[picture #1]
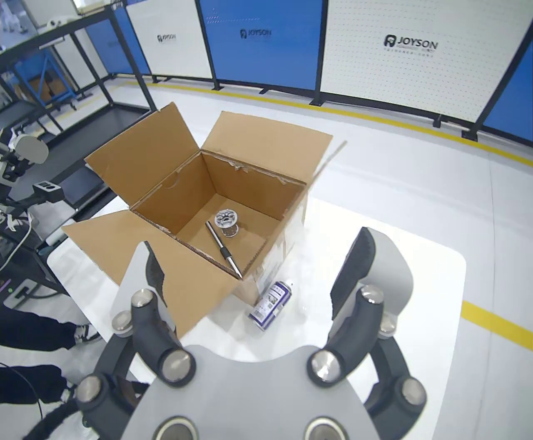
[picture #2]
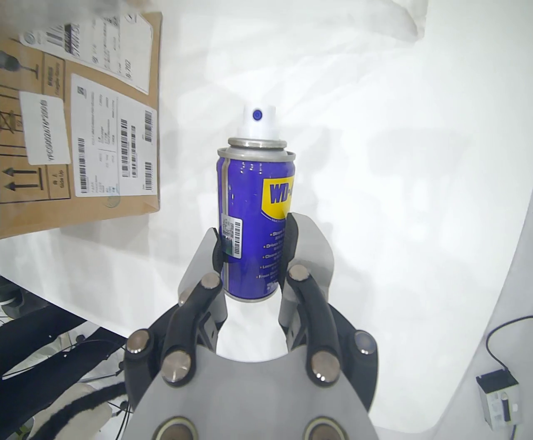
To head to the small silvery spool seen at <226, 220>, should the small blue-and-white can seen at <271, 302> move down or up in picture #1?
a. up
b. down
a. up
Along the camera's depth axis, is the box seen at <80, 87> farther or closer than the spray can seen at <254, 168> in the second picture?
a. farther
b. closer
a. farther
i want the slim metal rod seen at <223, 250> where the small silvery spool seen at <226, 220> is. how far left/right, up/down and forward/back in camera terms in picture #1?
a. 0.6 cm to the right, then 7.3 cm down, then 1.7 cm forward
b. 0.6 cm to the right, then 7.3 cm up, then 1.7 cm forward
b. 0.6 cm to the right, then 7.3 cm up, then 1.7 cm forward
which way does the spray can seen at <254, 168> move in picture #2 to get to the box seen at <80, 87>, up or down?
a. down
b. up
b. up
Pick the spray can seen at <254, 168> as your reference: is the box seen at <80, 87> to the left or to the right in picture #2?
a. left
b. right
a. left
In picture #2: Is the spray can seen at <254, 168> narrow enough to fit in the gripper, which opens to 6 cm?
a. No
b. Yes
b. Yes
